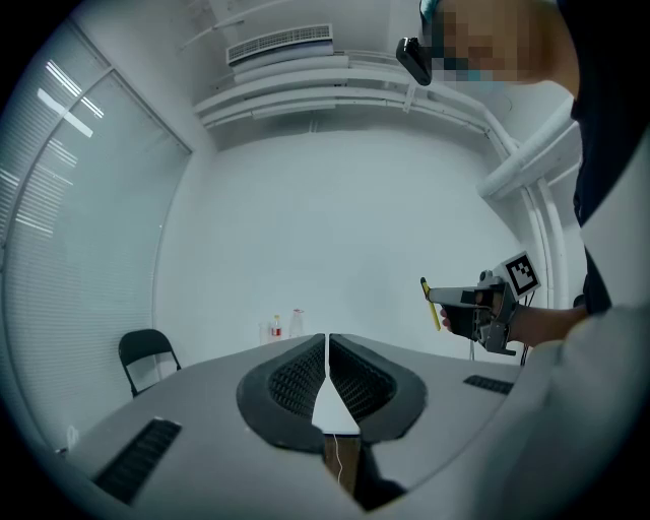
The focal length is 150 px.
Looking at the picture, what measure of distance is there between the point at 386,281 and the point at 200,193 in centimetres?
189.5

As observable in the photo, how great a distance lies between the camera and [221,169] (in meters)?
1.298

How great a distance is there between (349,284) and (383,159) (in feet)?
3.608

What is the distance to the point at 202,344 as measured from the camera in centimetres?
94.5

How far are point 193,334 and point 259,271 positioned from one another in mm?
839

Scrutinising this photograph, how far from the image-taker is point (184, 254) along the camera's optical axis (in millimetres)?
1109

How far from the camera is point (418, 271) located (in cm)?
94.0

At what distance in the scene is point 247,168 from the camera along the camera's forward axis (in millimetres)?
1257

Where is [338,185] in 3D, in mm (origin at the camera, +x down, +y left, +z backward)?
(-578, -98, -1124)

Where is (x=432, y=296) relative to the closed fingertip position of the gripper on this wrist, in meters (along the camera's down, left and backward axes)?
(0.011, -0.177, -0.123)

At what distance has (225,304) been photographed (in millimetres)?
1001

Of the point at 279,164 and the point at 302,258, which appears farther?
the point at 279,164

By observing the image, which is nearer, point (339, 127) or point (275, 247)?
point (275, 247)

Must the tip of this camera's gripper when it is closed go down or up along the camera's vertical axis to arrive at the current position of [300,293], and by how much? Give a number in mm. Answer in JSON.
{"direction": "down", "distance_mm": 168}

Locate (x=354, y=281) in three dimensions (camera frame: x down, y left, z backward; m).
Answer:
(0.145, -0.185, -0.965)

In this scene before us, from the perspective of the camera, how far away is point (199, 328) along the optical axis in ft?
3.190

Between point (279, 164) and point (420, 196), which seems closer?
point (420, 196)

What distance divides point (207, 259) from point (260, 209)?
0.610m

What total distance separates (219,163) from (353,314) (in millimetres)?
1992

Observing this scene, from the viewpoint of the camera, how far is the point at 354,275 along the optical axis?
97.4 cm

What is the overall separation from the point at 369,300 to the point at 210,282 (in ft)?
3.927

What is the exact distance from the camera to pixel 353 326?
0.907 m

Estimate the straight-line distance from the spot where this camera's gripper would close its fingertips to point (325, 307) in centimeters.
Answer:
87.5

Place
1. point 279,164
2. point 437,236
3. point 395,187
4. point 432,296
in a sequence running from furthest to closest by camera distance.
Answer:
point 279,164 > point 395,187 > point 437,236 > point 432,296

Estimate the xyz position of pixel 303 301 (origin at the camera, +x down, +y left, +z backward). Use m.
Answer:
(0.273, 0.149, -0.968)

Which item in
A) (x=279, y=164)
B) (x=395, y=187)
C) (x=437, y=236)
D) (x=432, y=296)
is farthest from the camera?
(x=279, y=164)

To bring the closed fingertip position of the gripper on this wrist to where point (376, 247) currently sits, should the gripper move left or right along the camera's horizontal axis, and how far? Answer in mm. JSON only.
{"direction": "right", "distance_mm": 330}
